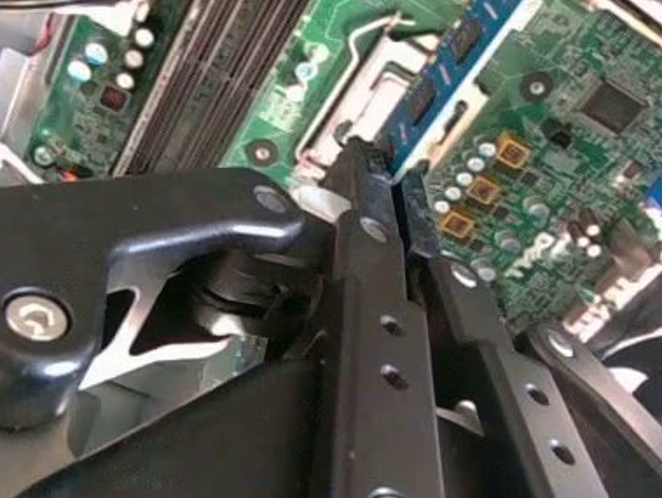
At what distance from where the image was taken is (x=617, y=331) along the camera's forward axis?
0.834 ft

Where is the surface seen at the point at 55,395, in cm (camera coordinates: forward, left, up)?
(7.2, 2.9, -1.5)

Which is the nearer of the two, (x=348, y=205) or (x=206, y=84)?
(x=348, y=205)

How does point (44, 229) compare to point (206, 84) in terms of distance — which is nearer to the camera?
point (44, 229)

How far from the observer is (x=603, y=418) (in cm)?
10.8

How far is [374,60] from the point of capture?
0.800ft

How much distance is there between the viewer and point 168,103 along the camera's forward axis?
0.252 m

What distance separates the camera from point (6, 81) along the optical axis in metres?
0.258

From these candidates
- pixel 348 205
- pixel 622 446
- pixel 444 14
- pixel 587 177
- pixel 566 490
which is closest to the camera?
pixel 566 490

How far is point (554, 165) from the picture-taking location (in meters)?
0.274

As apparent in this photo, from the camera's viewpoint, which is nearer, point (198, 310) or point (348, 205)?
point (198, 310)

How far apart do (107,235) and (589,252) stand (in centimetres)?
23.8

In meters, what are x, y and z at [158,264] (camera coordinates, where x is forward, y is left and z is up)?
(0.097, 0.024, -0.002)

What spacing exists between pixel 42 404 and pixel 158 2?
0.635 ft

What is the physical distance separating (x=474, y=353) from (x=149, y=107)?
0.167 metres

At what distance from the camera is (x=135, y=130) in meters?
0.237

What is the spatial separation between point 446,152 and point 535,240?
6.1 cm

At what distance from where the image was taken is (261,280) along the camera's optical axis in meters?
0.114

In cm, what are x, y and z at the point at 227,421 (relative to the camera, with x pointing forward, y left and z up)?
(7.8, 1.2, -1.9)

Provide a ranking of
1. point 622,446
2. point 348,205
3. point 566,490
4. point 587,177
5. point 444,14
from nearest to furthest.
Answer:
point 566,490 → point 622,446 → point 348,205 → point 444,14 → point 587,177

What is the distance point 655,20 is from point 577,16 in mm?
74

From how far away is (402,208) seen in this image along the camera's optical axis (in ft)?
0.487

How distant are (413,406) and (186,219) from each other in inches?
1.66
